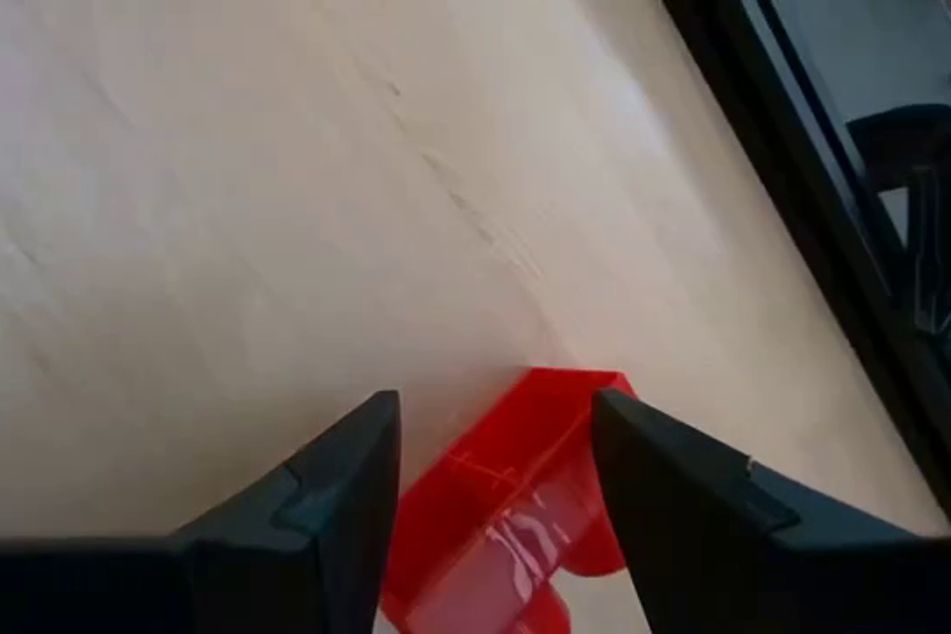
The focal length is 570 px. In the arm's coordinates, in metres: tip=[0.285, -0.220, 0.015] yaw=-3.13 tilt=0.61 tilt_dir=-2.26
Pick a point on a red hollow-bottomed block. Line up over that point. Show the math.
Red hollow-bottomed block: at (501, 513)
Going straight down, the gripper lands at: (437, 408)
Error right in the picture ≈ -0.001 m
Error up in the picture ≈ -0.018 m
Picture right, in the arm's axes = (cos(yaw), sin(yaw)) = (cos(-3.13), sin(-3.13)) = (-1.000, -0.012)
Picture up, in the arm's axes = (-sin(yaw), cos(yaw)) = (0.012, -1.000)
Move = error right × picture right + error up × picture up = -0.001 × (-1.000, -0.012) + (-0.018) × (0.012, -1.000) = (0.001, 0.018) m
Goal = tip + move = (0.285, -0.220) + (0.001, 0.018) = (0.286, -0.202) m
Distance to move = √(0.001² + 0.018²) = 0.018 m
Already lined up (within 0.02 m)? 0.018 < 0.02, so yes
